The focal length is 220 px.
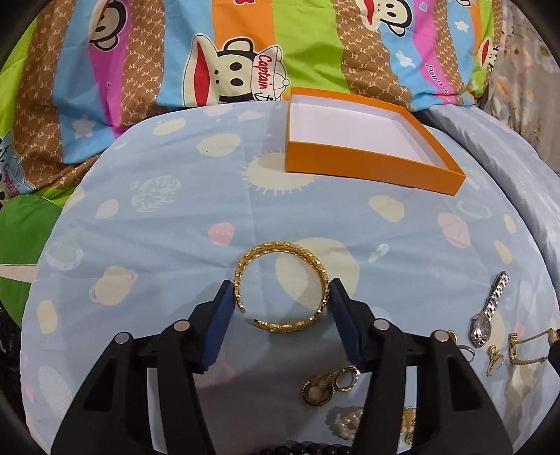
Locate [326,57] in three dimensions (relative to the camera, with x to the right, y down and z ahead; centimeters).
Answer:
(10.0, -36.5, 35.1)

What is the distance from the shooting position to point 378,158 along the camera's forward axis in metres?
0.17

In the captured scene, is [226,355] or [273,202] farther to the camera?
[273,202]

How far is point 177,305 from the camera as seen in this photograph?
0.371ft

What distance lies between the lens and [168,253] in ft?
0.44

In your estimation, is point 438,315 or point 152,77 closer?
point 438,315

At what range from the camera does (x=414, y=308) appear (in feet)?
0.38

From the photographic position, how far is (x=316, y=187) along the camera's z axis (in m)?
0.18

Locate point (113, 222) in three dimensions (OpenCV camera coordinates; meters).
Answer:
(-0.147, -0.005, 0.150)

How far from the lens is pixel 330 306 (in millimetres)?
114

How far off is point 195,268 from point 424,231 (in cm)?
18.2

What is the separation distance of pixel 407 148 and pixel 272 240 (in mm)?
243

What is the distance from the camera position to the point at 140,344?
0.07m

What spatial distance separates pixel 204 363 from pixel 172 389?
20 millimetres

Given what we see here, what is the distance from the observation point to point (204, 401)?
8.0 cm

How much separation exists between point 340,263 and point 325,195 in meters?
0.06

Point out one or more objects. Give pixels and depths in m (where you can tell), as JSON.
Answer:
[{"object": "gold open bangle", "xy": [280, 289]}, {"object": "empty orange tray", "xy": [364, 168], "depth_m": 0.182}]

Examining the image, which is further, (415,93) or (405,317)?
(415,93)
